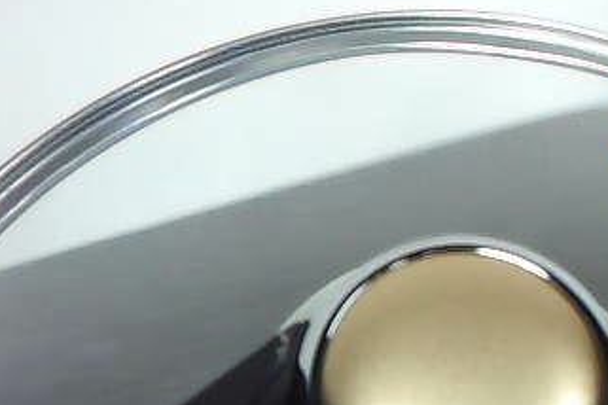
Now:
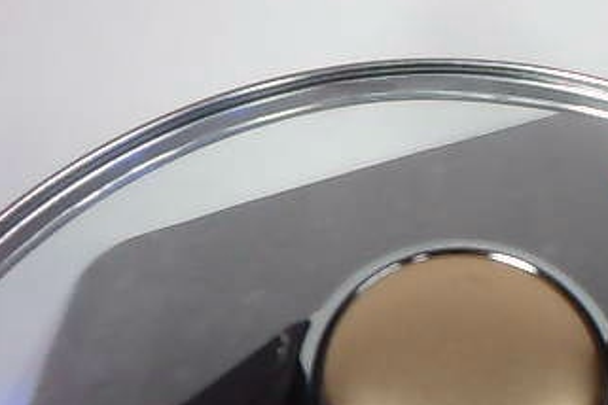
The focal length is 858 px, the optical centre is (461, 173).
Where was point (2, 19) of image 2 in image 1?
out of view
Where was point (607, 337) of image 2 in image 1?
on the gripper
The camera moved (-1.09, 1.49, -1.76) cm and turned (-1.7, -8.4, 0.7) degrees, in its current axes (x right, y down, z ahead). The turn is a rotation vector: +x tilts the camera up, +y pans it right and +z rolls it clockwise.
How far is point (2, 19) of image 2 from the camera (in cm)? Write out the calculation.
In image 1: out of view, so can't triangulate
Depth ≈ 71.3 cm
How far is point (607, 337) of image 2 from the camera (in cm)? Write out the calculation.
In image 1: it moves with the camera, so can't triangulate
Depth ≈ 11.8 cm
